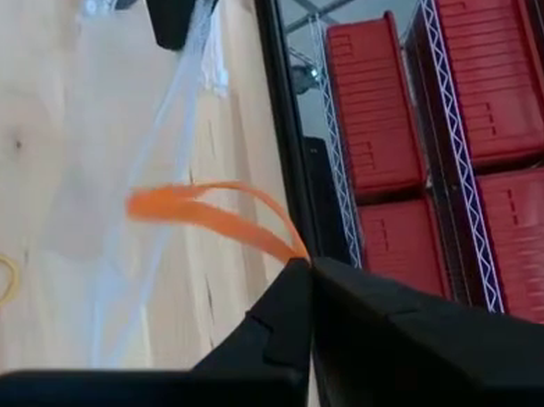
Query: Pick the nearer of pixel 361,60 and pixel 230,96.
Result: Pixel 230,96.
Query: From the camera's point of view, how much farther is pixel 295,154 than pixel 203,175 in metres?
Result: Approximately 0.094 m.
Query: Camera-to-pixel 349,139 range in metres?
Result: Approximately 1.355 m.
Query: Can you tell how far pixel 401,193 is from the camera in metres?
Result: Approximately 1.353 m.
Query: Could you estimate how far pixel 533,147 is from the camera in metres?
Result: Approximately 1.101 m.
